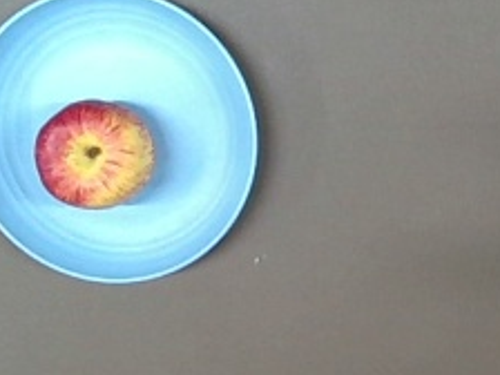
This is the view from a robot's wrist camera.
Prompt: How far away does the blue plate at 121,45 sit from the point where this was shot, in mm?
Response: 584 mm.

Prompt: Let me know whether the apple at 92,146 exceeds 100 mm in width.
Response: No.

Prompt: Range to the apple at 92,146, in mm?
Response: 538 mm.

